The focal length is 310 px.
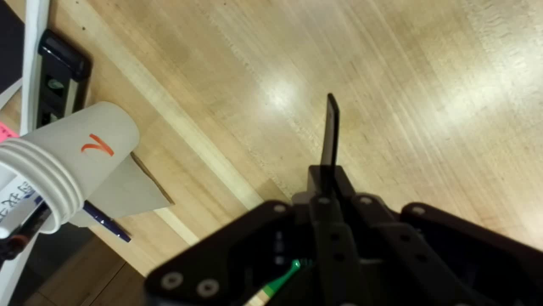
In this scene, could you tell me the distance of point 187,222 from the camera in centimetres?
38.7

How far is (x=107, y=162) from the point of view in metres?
0.28

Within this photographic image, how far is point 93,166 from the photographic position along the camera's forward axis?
26.5 cm

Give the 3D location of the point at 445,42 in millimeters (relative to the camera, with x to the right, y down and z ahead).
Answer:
(101, -65, 182)

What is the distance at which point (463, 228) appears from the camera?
0.11 m

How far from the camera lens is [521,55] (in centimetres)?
17.3

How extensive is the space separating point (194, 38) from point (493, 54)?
197 mm

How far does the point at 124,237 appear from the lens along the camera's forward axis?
1.479 ft

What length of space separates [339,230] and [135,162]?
1.011 ft

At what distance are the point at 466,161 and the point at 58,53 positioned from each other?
34.5cm

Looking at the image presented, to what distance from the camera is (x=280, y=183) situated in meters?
0.29

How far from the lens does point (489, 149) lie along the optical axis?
208mm

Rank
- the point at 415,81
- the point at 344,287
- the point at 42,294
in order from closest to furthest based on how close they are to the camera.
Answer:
1. the point at 344,287
2. the point at 415,81
3. the point at 42,294

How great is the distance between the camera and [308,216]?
122 mm

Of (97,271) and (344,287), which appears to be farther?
(97,271)

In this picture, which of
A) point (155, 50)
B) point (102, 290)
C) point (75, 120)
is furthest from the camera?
point (102, 290)

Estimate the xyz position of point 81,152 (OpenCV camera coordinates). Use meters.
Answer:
(-0.159, -0.001, 0.260)

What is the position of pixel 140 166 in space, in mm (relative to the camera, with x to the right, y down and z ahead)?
(-150, 16, 355)

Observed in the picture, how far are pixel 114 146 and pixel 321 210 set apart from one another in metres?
0.24

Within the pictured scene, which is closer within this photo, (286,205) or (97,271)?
(286,205)

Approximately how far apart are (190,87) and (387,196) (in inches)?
7.48

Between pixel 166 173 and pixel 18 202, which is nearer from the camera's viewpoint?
pixel 18 202

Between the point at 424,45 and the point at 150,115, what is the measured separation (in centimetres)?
24.1
